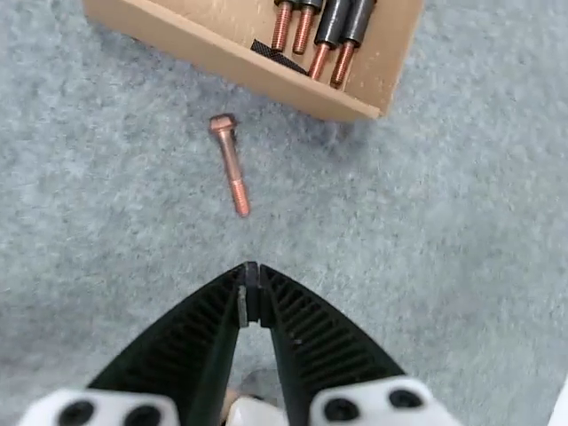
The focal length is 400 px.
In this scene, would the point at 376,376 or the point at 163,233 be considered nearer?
the point at 376,376

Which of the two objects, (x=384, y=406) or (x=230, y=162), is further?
(x=230, y=162)

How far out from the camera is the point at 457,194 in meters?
0.417

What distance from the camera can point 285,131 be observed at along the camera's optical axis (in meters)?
0.321

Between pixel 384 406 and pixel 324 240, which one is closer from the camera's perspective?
pixel 384 406

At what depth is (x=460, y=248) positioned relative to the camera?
0.426 metres

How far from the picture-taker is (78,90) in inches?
10.16

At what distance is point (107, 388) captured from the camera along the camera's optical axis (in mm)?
76

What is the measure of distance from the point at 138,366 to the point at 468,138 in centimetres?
41.5

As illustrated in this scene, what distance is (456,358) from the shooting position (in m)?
0.441

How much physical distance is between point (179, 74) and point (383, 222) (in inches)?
8.75

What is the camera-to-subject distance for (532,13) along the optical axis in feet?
1.419

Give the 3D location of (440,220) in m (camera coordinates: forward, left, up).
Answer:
(0.411, -0.172, -0.014)

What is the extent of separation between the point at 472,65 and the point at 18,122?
1.313 feet

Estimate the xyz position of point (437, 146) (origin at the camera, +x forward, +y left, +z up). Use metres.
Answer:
(0.397, -0.163, 0.059)

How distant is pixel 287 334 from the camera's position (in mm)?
95

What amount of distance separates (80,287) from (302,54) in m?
0.227
